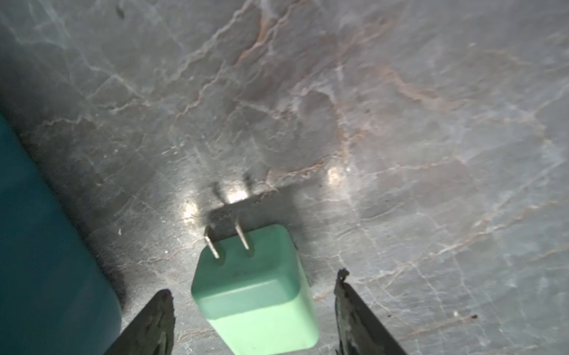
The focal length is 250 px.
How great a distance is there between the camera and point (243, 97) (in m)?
0.088

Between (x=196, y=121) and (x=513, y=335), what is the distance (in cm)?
19.1

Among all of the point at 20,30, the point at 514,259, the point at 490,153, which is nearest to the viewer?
the point at 20,30

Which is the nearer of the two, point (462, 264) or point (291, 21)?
point (291, 21)

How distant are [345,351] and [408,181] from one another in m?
0.063

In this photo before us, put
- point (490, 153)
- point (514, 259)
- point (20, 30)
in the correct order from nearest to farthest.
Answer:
point (20, 30) < point (490, 153) < point (514, 259)

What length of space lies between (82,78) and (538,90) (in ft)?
0.513

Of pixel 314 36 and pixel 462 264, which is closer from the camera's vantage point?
pixel 314 36

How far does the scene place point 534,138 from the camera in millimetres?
102

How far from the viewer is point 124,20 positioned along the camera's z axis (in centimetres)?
7.4

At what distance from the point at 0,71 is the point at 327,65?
4.57 inches

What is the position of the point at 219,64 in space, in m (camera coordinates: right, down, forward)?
(-0.022, -0.036, 0.083)

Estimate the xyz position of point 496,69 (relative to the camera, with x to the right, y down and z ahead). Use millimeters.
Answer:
(68, -33, 91)

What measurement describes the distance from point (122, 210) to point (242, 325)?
6.9 cm

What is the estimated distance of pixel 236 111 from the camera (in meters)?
0.090

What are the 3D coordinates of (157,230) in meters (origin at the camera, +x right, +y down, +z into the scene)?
(-0.059, 0.023, 0.111)

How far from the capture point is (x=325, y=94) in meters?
0.090

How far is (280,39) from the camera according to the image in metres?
0.081

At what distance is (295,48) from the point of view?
0.082m

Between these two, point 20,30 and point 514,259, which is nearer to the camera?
point 20,30

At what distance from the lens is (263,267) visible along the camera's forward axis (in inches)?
3.65

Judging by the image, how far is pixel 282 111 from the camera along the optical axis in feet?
0.299

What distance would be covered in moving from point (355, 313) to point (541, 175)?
8.7 centimetres
